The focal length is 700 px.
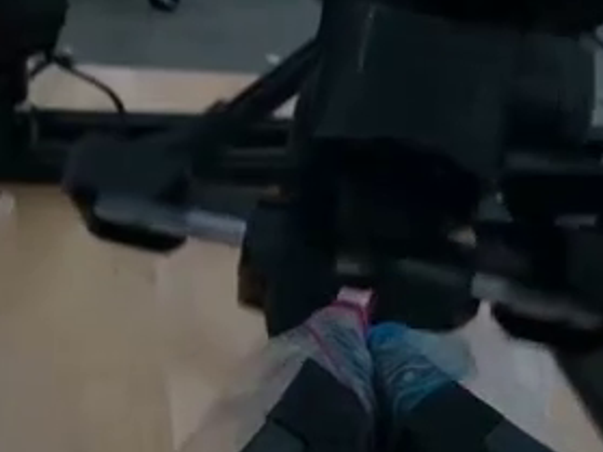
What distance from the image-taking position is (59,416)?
357mm

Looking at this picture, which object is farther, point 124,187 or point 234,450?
point 234,450

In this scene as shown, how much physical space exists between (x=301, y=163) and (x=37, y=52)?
314 mm

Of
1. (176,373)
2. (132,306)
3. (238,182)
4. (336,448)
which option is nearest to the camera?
(336,448)

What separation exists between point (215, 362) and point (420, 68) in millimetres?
273

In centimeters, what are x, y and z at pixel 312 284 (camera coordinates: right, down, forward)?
(0.3, 1.7, 20.0)

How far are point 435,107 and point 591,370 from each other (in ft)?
1.131

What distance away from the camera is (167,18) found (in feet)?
8.462

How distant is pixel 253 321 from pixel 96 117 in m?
0.219

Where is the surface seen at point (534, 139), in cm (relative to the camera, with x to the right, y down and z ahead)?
(5.9, -2.2, 17.8)

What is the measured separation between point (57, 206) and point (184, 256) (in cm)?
9.9

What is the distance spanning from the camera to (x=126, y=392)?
377 millimetres

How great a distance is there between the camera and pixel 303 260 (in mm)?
201

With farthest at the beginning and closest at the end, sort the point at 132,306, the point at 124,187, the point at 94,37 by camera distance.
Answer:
the point at 94,37
the point at 132,306
the point at 124,187

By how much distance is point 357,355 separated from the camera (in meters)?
0.094

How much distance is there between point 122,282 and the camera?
0.441 metres

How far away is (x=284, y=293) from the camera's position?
0.201 meters

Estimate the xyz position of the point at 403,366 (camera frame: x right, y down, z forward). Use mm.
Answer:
(13, 18, 90)

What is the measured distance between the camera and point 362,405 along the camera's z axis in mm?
78

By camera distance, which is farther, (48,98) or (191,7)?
(191,7)

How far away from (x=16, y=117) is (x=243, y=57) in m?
2.010

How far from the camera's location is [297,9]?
9.372 feet

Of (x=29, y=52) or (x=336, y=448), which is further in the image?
(x=29, y=52)
